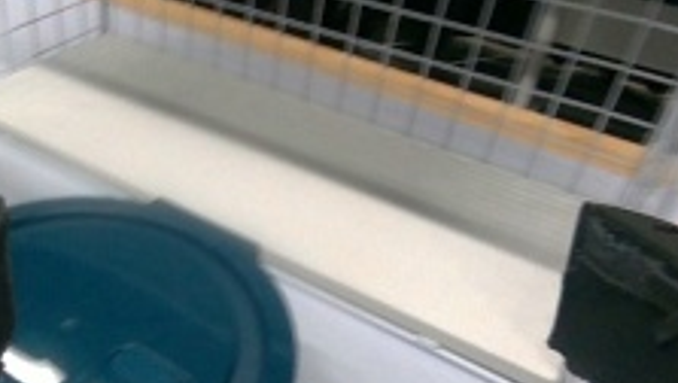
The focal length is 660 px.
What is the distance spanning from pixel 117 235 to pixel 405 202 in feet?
0.640

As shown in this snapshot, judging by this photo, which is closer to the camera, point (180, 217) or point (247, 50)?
point (180, 217)

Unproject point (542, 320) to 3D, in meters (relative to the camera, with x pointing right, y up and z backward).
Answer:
(0.093, -0.061, -0.331)

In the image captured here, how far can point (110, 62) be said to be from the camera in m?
0.479

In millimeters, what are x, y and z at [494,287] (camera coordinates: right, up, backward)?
(75, -48, -346)

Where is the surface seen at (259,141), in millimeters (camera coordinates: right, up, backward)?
(-51, 32, -422)

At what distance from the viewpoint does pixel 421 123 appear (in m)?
0.479

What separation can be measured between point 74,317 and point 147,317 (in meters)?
0.024

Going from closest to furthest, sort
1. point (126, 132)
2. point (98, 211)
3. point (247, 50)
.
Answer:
point (98, 211) → point (126, 132) → point (247, 50)

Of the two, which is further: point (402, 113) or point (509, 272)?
point (402, 113)

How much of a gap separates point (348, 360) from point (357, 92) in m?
0.251

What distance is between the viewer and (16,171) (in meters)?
0.376

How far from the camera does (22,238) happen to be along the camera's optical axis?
0.230m

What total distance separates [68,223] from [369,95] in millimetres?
303

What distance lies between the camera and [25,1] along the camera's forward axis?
580 mm

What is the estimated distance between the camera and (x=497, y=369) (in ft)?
1.016

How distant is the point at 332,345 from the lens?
311 mm

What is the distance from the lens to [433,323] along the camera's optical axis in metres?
0.317

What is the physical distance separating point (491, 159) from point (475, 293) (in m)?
0.136

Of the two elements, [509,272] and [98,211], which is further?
[509,272]

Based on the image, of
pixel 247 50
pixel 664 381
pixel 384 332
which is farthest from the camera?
pixel 247 50

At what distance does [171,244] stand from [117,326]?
4.4cm

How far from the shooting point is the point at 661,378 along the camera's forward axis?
85 millimetres
